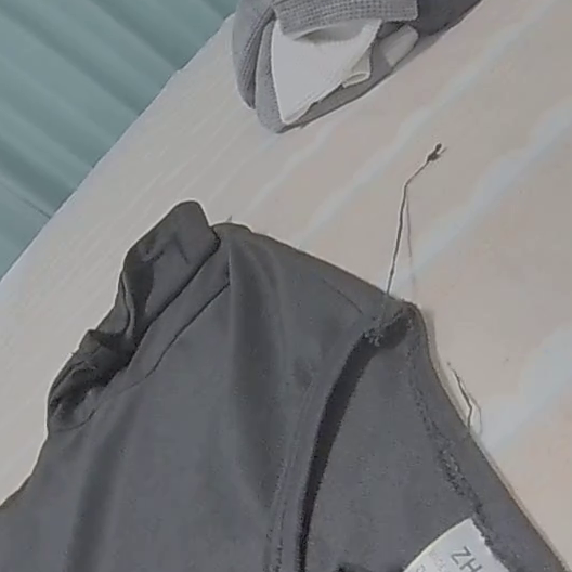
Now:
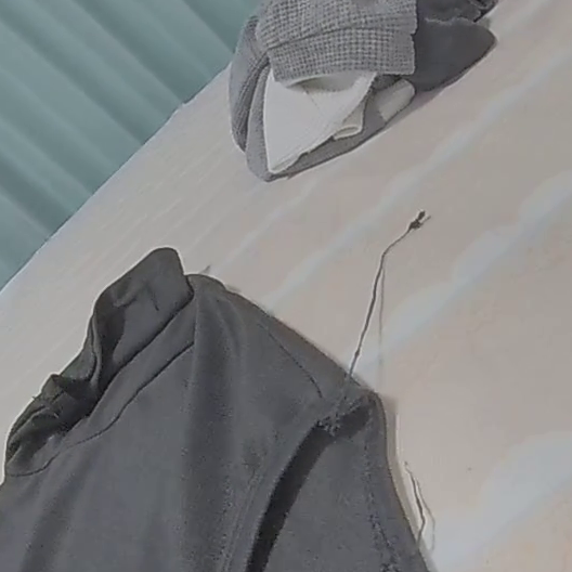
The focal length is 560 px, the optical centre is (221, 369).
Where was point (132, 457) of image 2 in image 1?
[178, 396]
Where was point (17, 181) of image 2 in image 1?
[17, 161]
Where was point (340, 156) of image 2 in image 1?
[351, 102]
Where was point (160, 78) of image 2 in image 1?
[154, 48]
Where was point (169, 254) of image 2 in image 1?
[192, 206]
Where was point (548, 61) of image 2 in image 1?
out of view
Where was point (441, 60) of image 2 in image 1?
[441, 4]
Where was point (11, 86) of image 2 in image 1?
[3, 66]
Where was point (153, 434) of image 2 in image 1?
[196, 373]
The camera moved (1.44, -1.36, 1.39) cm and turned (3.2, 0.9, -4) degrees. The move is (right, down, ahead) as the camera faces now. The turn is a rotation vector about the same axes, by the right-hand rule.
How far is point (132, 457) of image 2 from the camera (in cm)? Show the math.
Same point in image 1: (178, 396)
Lens distortion: small
Without the rotation = (178, 396) rotated by (-3.2, -0.9, 4) degrees = (166, 424)
Disparity in x = 166 - 132 = 34 px
Pixels from centre = 166 - 221 = -55 px
Depth = (focal length · move right - pixels from centre · move ahead) / disparity = (560 · 1.44 - (-55) · 1.39) / 34 = (806.4 - (-76.45)) / 34 = 882.85 / 34 = 26.0 cm
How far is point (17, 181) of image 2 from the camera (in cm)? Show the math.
Same point in image 1: (17, 161)
Lens distortion: too large to triangulate
Depth ≈ 157.1 cm
